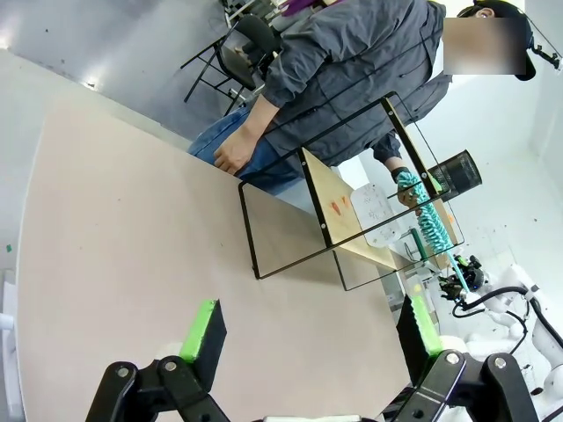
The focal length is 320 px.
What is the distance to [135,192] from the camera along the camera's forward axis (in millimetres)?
420

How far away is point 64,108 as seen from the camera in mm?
357

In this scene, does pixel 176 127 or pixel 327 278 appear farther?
pixel 176 127

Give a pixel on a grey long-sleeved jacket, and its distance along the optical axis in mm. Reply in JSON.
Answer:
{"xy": [352, 61], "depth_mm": 625}

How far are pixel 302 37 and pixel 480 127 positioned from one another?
8.324ft

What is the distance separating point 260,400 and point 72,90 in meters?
1.430

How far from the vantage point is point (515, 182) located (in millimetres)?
2702

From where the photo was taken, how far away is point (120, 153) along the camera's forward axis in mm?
424

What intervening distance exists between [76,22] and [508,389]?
6.881ft

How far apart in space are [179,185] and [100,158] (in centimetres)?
14.6

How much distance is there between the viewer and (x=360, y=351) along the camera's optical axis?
2.569ft

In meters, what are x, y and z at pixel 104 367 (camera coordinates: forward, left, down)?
(0.267, 0.184, 0.158)

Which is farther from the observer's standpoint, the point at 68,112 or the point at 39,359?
the point at 68,112

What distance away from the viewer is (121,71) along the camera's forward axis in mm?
1498

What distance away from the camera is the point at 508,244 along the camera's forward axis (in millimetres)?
2637

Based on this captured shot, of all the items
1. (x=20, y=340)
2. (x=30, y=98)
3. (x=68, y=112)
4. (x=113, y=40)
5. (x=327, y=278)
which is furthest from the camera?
(x=113, y=40)

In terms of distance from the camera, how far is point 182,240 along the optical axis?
18.07 inches

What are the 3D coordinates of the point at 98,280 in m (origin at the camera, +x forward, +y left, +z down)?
(0.314, 0.207, 0.074)
